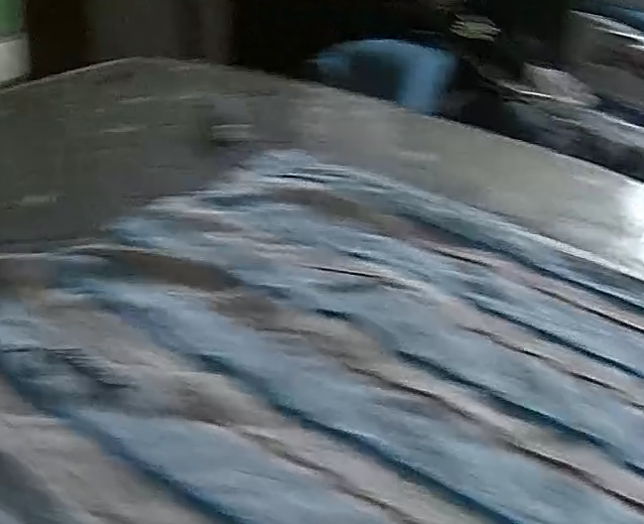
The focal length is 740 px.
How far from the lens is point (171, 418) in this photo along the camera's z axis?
0.264 metres

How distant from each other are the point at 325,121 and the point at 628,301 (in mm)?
339

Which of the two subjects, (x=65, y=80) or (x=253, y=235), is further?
(x=65, y=80)

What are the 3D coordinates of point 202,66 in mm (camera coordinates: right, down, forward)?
(-130, -226, 815)

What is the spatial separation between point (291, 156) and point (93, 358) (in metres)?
0.260

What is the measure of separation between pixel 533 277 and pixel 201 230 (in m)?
0.182

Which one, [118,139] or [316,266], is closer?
[316,266]

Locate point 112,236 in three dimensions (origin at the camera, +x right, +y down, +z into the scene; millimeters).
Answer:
(-110, -16, 383)

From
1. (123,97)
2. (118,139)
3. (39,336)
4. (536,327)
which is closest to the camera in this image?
(39,336)

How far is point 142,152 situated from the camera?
21.47 inches

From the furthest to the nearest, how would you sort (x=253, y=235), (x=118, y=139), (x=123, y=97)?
(x=123, y=97), (x=118, y=139), (x=253, y=235)

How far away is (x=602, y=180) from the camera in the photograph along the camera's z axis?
571 mm

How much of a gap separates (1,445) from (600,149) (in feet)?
5.558

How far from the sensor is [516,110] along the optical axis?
1607 millimetres

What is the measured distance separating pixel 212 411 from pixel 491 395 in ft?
0.371

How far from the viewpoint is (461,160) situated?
0.576m

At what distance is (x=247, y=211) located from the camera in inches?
16.88

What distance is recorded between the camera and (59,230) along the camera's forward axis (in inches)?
16.36

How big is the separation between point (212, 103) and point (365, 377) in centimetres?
44.5

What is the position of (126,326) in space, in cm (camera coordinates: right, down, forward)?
(-8.6, 2.7, 31.6)

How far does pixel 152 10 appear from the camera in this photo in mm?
3124

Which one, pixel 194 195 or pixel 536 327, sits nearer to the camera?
pixel 536 327

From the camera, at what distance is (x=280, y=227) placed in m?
0.417
